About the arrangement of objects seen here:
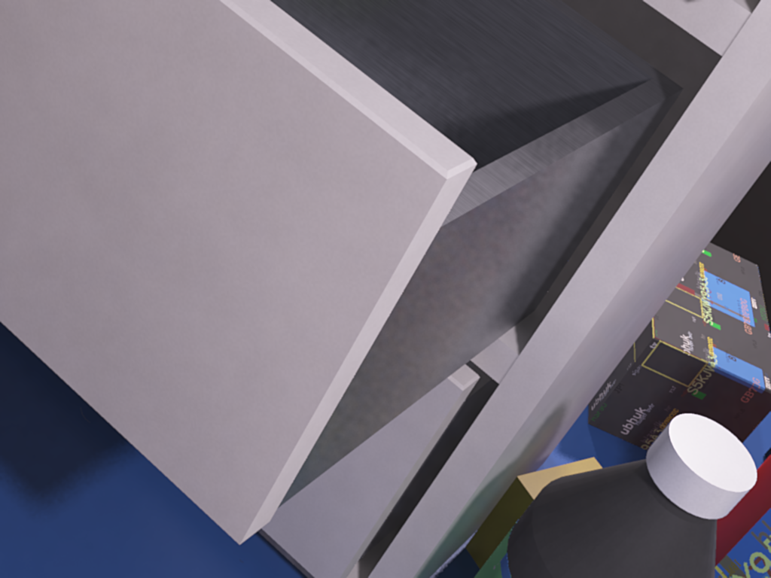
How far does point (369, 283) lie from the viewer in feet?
0.831

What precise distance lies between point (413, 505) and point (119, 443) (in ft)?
0.405

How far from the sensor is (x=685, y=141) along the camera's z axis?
0.356 meters

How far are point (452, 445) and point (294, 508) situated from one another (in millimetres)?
68

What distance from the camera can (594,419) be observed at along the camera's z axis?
0.651 meters

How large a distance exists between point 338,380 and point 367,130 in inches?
2.32

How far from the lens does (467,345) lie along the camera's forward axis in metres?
0.378

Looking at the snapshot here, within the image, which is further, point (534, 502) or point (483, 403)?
point (483, 403)

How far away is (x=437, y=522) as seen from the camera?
17.80 inches

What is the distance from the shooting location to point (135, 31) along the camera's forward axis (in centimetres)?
26.5

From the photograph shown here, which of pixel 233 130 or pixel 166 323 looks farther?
pixel 166 323

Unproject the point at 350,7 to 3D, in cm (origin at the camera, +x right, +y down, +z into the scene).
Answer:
(-1.2, -9.6, 42.5)

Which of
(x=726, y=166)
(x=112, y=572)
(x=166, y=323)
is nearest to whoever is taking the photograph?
(x=166, y=323)

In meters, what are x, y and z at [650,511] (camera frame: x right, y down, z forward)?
(0.079, 0.067, 0.375)

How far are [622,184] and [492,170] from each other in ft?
0.849

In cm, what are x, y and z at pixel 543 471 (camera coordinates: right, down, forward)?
(6.7, 7.8, 53.1)

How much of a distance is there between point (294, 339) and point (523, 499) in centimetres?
27.3

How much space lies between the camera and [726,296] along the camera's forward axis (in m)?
0.679

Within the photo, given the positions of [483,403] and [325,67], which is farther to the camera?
[483,403]

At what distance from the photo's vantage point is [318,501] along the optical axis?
46.5cm

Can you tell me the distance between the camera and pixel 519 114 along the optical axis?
40.4 centimetres

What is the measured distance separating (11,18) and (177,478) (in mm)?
115

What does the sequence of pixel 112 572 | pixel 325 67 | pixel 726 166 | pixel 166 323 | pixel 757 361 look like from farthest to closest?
1. pixel 757 361
2. pixel 112 572
3. pixel 726 166
4. pixel 166 323
5. pixel 325 67
